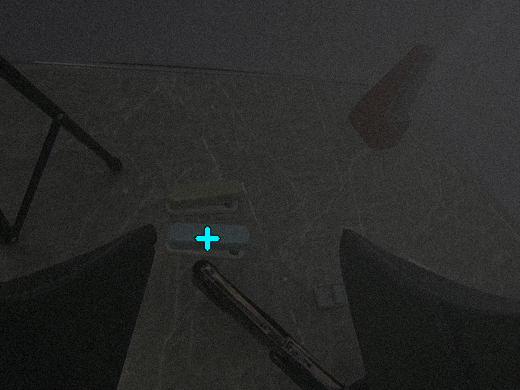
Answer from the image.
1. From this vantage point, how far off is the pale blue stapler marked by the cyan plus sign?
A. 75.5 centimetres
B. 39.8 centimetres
B
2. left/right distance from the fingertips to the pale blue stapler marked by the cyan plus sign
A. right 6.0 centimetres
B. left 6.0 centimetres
B
